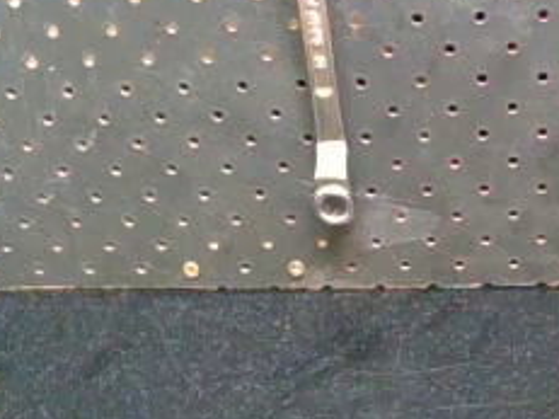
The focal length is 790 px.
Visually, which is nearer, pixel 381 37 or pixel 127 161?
pixel 381 37

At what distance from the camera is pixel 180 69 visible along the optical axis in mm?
353

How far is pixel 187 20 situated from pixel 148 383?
6.07 inches

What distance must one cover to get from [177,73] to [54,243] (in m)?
0.113

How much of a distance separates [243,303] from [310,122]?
98 millimetres

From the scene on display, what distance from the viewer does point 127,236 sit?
1.310 ft

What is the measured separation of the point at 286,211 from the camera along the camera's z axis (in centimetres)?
37.4

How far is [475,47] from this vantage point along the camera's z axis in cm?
31.7

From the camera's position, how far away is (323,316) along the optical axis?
0.373 metres

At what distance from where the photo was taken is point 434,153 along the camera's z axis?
1.124ft

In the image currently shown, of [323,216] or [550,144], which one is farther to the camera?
[323,216]

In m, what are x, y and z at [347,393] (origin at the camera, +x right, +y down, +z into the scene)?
(0.029, 0.076, 0.324)

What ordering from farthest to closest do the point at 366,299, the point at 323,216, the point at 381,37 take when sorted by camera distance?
1. the point at 366,299
2. the point at 323,216
3. the point at 381,37

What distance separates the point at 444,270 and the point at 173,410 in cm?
13.5

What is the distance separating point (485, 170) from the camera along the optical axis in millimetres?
340

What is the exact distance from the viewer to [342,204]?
361 mm

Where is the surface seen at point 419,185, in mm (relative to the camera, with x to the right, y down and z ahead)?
(64, -11, 351)
